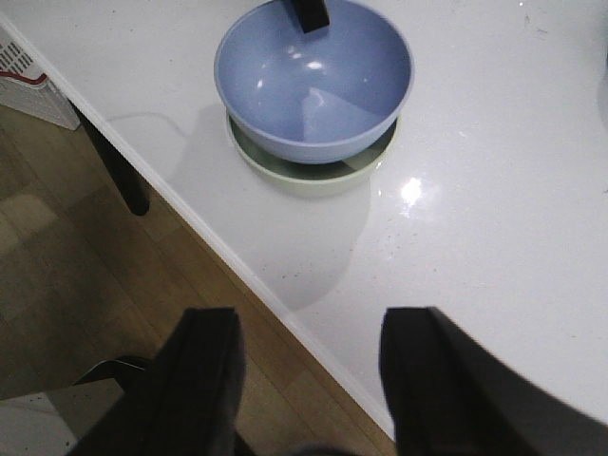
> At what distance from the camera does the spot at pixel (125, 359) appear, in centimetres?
105.4 cm
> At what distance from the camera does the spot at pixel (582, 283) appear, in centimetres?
36.0 cm
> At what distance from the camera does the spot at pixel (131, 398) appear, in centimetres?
8.2 cm
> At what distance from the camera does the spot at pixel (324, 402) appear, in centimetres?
101.1 cm
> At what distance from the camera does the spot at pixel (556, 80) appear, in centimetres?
45.8 cm
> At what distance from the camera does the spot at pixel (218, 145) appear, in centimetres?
41.8 cm
